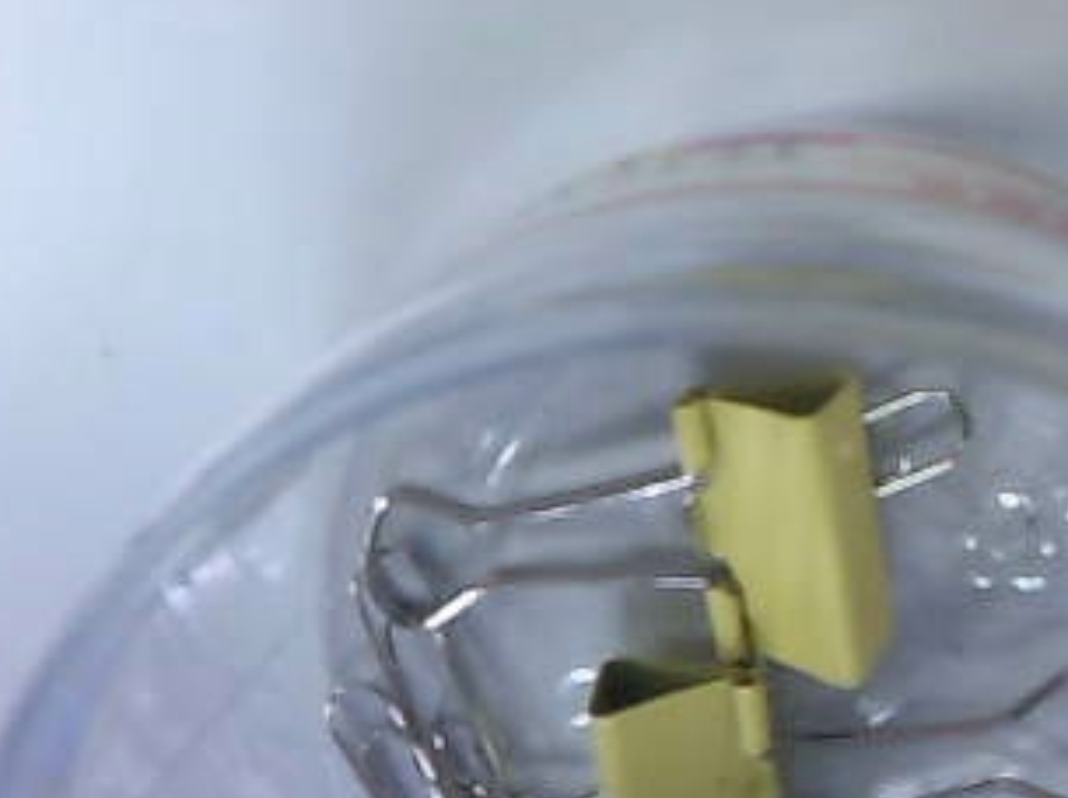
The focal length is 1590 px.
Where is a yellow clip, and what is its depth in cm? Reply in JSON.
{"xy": [779, 460], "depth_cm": 14.0}
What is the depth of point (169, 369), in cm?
15.6
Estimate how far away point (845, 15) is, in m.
0.14
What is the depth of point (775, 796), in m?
0.15
